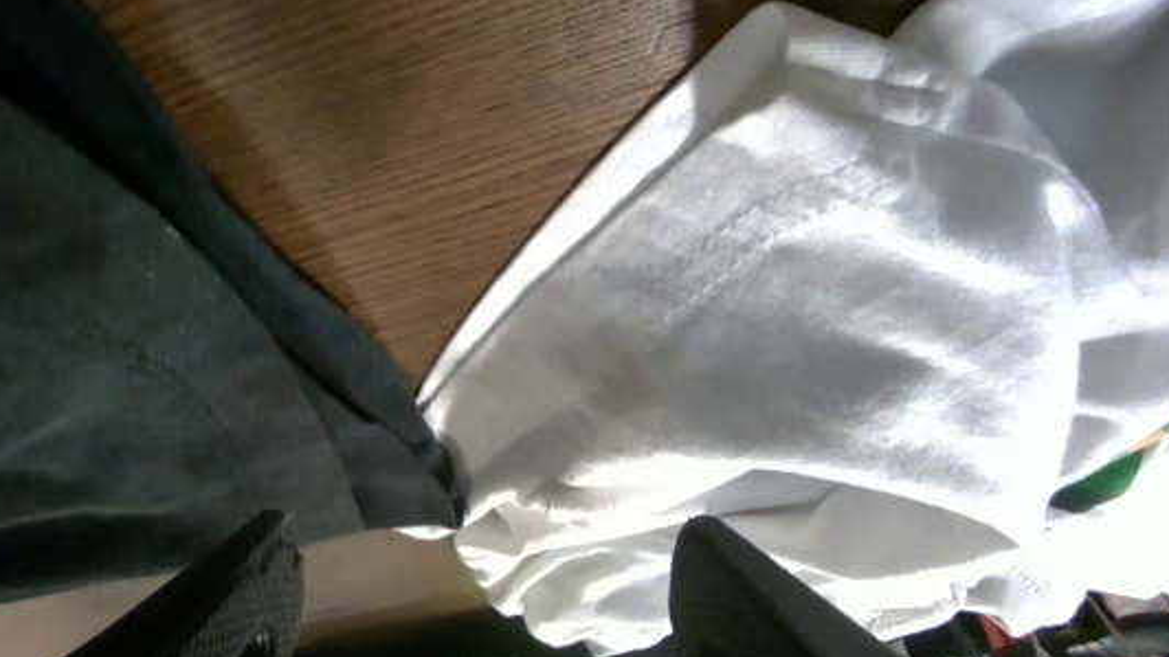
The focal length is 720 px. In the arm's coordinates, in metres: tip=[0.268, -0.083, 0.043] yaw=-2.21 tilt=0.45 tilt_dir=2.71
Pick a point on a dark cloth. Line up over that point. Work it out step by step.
Dark cloth: pixel (84, 385)
Going straight down, the gripper lands at: (458, 258)
Error right in the picture ≈ -0.074 m
Error up in the picture ≈ -0.021 m
Picture right, in the arm's axes = (cos(yaw), sin(yaw)) = (cos(-2.21), sin(-2.21)) = (-0.597, -0.803)
Picture up, in the arm's axes = (-sin(yaw), cos(yaw)) = (0.803, -0.597)
Move = error right · picture right + error up · picture up = -0.074 · (-0.597, -0.803) + (-0.021) · (0.803, -0.597) = (0.027, 0.072) m
Goal = tip + move = (0.268, -0.083) + (0.027, 0.072) = (0.295, -0.011) m
Length of the move = √(0.027² + 0.072²) = 0.077 m
Lined up before the move (within 0.02 m)? 0.077 ≥ 0.02, so no
